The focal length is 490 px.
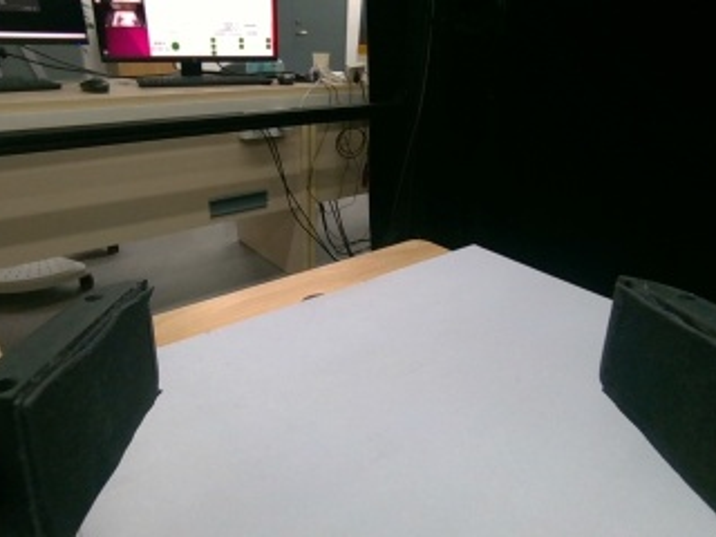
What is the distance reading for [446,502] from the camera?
308 millimetres

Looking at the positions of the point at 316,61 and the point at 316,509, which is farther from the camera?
the point at 316,61

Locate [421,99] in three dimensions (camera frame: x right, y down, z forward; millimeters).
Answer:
(187, -506, 1468)

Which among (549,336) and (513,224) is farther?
(513,224)

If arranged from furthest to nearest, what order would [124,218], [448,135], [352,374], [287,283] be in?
[448,135] > [124,218] > [287,283] > [352,374]

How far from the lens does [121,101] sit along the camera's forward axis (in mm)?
1267

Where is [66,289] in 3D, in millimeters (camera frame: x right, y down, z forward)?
(-1119, 82, 1778)

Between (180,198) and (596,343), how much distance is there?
4.279 ft

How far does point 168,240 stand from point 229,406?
6.799 ft

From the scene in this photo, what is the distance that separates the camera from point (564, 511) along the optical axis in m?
0.31

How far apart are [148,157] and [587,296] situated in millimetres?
1228

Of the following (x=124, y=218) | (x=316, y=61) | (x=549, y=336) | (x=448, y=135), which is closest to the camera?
(x=549, y=336)

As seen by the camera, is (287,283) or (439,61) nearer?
(287,283)

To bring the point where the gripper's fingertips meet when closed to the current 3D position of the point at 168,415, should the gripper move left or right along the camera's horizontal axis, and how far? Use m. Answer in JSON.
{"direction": "left", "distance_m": 0.147}

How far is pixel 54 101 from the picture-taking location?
118.4 centimetres

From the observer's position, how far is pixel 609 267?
1.36 metres

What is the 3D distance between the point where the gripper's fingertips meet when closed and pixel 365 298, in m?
0.43

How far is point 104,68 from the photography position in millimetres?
1629

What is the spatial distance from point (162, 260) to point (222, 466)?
1913 millimetres

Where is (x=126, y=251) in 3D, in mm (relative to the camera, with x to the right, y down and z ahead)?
(-1052, -76, 2131)

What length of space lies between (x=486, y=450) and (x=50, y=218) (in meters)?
1.34

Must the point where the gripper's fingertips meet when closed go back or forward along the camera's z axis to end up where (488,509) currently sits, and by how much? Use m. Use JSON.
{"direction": "forward", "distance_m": 0.192}

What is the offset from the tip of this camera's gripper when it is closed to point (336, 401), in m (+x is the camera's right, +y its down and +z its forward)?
(-0.020, 0.099, 0.274)

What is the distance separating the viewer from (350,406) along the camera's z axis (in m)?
0.38

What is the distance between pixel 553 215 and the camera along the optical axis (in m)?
1.47

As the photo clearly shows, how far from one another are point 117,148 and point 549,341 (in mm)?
1248

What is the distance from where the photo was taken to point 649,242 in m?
1.25
